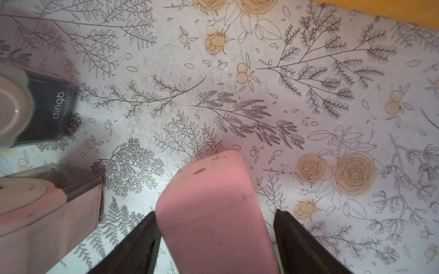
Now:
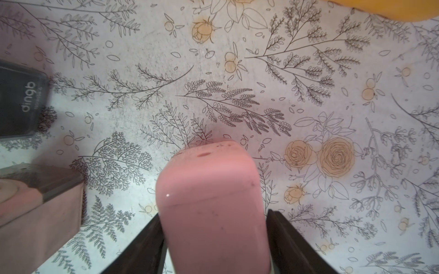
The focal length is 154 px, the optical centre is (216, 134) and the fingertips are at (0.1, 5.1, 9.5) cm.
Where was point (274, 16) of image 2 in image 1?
[289, 26]
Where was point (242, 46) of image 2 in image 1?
[255, 57]
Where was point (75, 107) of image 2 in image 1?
[97, 114]
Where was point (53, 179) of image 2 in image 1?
[76, 180]
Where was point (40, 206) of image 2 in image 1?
[64, 205]
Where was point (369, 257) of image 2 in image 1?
out of view
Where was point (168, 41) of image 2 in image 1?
[182, 53]
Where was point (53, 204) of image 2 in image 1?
[75, 203]
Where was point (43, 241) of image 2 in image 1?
[66, 236]
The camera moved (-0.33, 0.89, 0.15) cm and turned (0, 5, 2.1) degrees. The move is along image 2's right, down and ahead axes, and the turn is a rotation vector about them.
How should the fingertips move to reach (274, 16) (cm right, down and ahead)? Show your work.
Match in image 1: (289, 26)
Lens distortion: small, but non-square pixels can throw off triangulation
Estimated depth ≈ 14.2 cm
Right of the camera ≈ 5.3 cm
Down from the camera ≈ -10.2 cm
From the fingertips = (right, down, depth) − fingertips = (5.3, -10.2, 14.2) − (0.1, 5.1, 9.5) = (5.2, -15.3, 4.7) cm
Between the fingers? no
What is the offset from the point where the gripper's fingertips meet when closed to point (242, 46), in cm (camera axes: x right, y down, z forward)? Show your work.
Match in image 1: (255, 57)
Lens distortion: small
Without the rotation = (255, 57) rotated by (0, -5, -2.1) degrees = (238, 57)
Disparity in y = 57 − 46 = 11 px
Pixels from centre = 57 − 134 = -77 px
Depth = (focal length × move down − pixels from centre × move ahead) / disparity = (154 × 0.89 − (-77) × 0.15) / 11 = (137.06 − (-11.55)) / 11 = 148.61 / 11 = 13.5 cm
Right of the camera ≈ 2.3 cm
Down from the camera ≈ -7.2 cm
From the fingertips = (right, down, depth) − fingertips = (2.3, -7.2, 13.5) − (0.1, 5.1, 9.5) = (2.2, -12.3, 4.0) cm
Between the fingers? no
